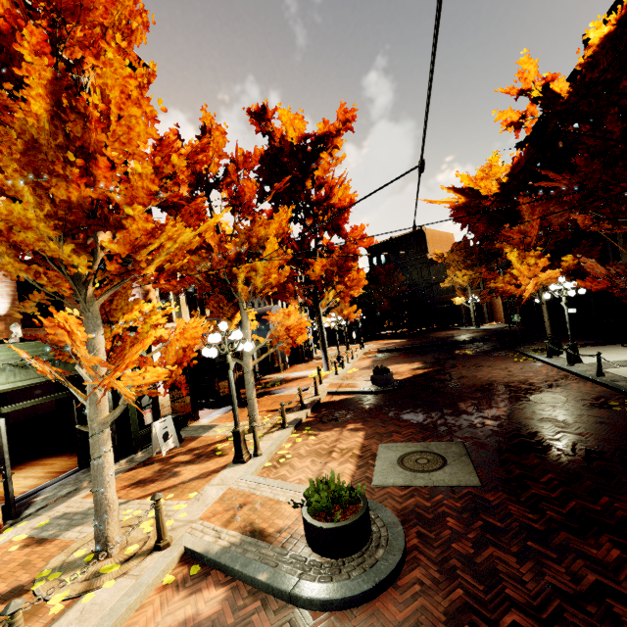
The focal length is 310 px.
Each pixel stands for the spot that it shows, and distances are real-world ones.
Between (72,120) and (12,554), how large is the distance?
24.6ft

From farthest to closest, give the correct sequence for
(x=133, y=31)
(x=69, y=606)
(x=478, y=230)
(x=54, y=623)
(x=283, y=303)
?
(x=283, y=303) > (x=478, y=230) > (x=133, y=31) > (x=69, y=606) > (x=54, y=623)

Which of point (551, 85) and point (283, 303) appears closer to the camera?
point (551, 85)

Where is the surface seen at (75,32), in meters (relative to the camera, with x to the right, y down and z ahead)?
(-3.32, -3.92, 4.38)

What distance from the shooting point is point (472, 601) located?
12.1 feet

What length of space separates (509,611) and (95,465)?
6.15 m

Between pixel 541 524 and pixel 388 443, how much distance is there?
394cm

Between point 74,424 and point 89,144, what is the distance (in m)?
8.40

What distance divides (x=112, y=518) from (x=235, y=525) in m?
2.06

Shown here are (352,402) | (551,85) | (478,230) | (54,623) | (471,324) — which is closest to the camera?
(54,623)

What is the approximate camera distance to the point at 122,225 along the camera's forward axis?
5.05m

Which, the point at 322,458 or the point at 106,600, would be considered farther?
the point at 322,458

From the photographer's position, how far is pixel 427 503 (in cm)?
561

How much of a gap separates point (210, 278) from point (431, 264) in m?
40.0

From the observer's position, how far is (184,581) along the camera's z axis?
4629mm

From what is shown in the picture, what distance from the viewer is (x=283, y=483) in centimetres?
675

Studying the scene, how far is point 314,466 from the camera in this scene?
7.64 meters

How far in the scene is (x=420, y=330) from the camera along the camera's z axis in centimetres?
4366

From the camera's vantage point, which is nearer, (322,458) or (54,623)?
(54,623)

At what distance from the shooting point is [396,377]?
16172mm

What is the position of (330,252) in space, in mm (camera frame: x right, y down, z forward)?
(2880, -10284, 52656)

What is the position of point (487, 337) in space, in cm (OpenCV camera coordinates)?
(1460, 201, 2631)

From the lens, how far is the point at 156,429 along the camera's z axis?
9.52 metres
